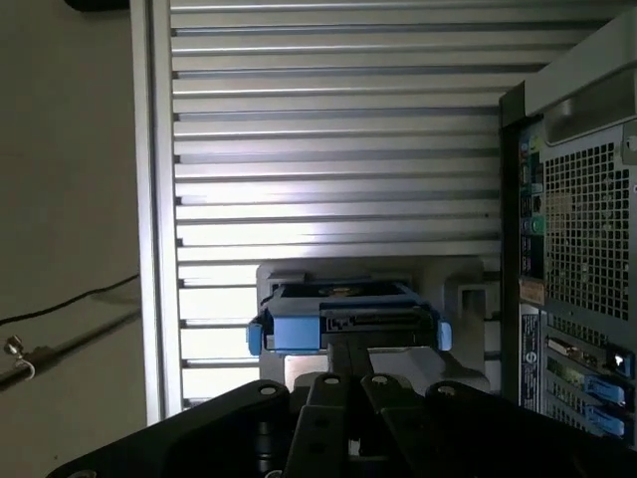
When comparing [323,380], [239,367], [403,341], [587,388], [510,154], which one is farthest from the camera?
[239,367]

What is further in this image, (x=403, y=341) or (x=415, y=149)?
(x=415, y=149)

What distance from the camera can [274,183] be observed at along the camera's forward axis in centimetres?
37.6

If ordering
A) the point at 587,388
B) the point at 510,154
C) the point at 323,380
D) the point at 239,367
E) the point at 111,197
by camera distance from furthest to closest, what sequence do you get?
the point at 111,197
the point at 239,367
the point at 510,154
the point at 587,388
the point at 323,380

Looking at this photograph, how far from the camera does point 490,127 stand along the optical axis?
37.3 cm

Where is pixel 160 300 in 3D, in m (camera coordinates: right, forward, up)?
(-0.156, 0.385, -0.055)

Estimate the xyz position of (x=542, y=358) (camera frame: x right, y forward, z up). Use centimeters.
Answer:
(20.5, 35.8, -10.5)

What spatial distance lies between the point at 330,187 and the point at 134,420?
1.183 meters

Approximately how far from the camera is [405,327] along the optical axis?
228 mm

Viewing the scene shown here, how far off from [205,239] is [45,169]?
3.599 ft

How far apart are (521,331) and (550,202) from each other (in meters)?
0.126

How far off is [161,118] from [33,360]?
1.121ft

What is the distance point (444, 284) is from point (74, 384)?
1272 mm

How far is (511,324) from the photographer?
367 millimetres

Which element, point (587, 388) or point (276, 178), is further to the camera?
point (276, 178)

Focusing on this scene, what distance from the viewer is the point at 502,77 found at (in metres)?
0.371

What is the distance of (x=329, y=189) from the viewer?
1.236 ft

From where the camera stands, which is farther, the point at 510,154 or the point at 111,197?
the point at 111,197

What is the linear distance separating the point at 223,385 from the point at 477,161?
32.8 cm

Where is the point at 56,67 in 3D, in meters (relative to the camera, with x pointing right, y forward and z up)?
(-0.791, 1.169, 0.530)

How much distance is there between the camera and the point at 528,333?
36.4 centimetres

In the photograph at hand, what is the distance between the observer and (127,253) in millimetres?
1180

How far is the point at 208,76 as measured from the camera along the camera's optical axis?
0.374 m
